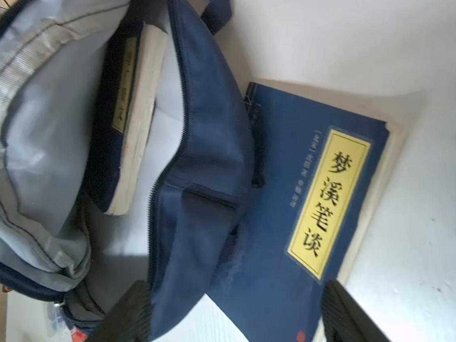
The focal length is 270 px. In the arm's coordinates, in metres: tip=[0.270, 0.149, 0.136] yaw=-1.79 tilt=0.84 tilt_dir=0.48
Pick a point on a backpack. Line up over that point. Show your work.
Backpack: pixel (2, 126)
Where the gripper would land: (329, 244)
Error right in the picture ≈ -0.152 m
Error up in the picture ≈ 0.070 m
Picture right, in the arm's axes = (cos(yaw), sin(yaw)) = (cos(-1.79), sin(-1.79)) = (-0.217, -0.976)
Picture up, in the arm's axes = (-sin(yaw), cos(yaw)) = (0.976, -0.217)
Move = error right × picture right + error up × picture up = -0.152 × (-0.217, -0.976) + 0.070 × (0.976, -0.217) = (0.101, 0.133) m
Target = tip + move = (0.270, 0.149) + (0.101, 0.133) = (0.371, 0.282) m
Length of the move = √(0.101² + 0.133²) = 0.167 m
Lined up before the move (within 0.02 m)? 0.167 ≥ 0.02, so no
